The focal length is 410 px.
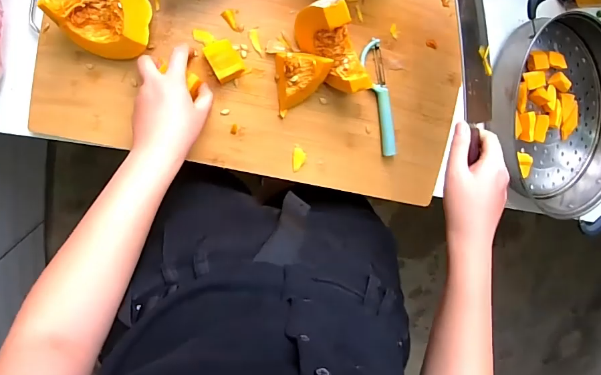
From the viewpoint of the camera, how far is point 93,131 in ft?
1.520

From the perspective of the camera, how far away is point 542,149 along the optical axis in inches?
24.16

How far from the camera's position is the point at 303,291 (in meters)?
0.333

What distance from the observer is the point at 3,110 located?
1.502 feet

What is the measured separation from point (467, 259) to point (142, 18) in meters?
0.411

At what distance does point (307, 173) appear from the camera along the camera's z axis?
53.0 centimetres

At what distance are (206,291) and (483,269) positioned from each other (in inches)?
10.39

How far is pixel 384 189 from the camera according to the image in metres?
0.547

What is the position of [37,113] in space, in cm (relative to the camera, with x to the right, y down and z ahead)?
(-33.0, -9.5, 43.9)

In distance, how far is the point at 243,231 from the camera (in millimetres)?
389

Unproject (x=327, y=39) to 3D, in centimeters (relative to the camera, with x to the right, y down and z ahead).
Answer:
(3.4, -16.2, 43.3)

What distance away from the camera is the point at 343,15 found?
1.319ft

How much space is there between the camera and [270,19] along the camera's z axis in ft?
1.532

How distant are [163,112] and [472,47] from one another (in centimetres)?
33.5

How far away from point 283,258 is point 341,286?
0.203 feet

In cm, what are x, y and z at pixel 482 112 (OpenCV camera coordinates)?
(20.9, -8.2, 42.9)
